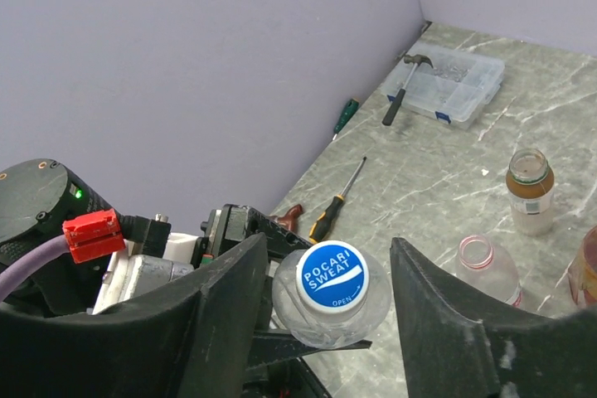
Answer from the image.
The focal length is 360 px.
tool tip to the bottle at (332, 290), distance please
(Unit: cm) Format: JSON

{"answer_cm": 2.1}

